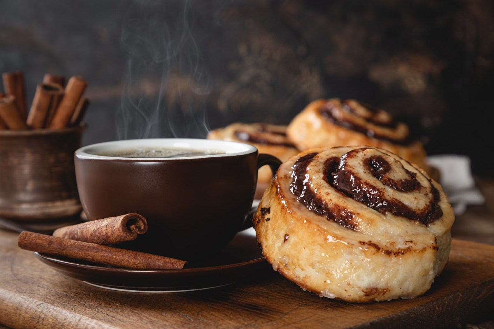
Check: the brown ceramic coffee cup nearer than 30 centimetres to camera? Answer in JSON.
=> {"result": false}
Find the depth of the cinnamon stick at (96, 253). Answer in centimeters. Answer in JSON.
=> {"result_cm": 40.0}
Has the brown saucer got more than 70 centimetres of space between it and the camera? Answer in JSON.
=> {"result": false}
Please estimate how far the brown saucer at (173, 279) lies from the brown ceramic coffee cup at (172, 190). Answer in centimeters. Answer in JSON.
=> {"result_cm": 5.2}
